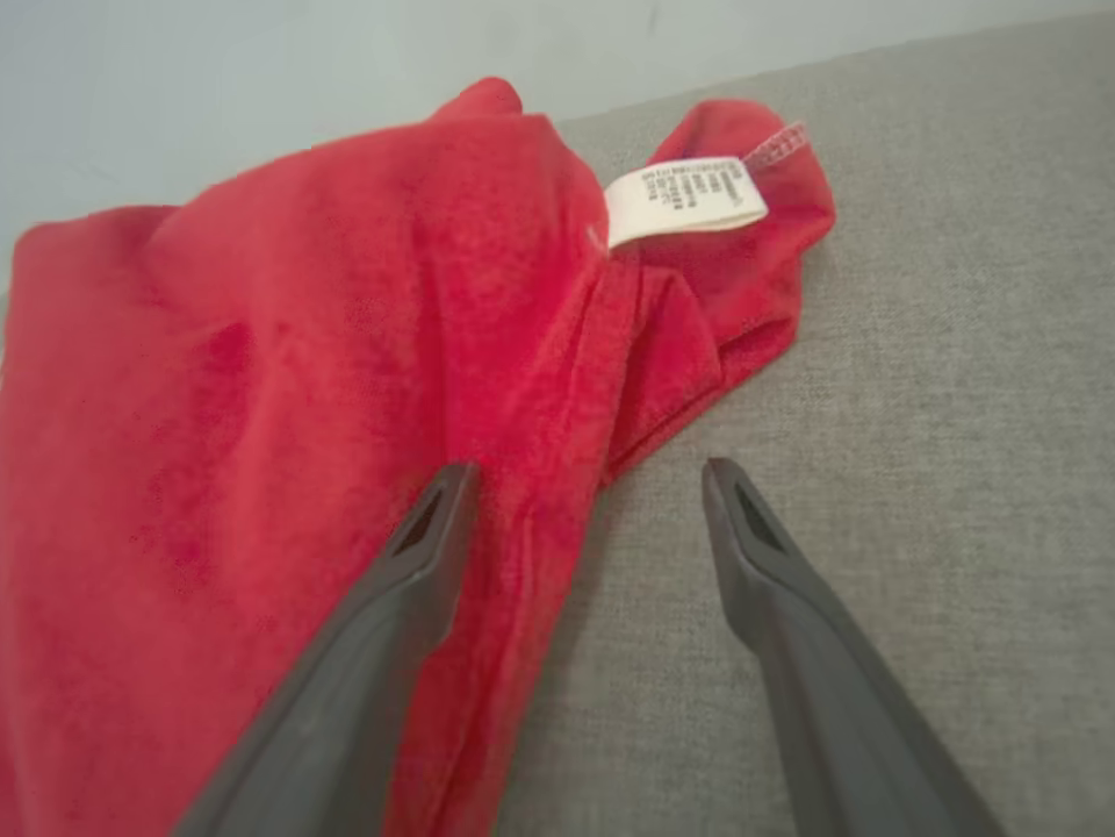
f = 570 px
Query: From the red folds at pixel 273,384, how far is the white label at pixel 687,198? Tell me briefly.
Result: roughly 4in
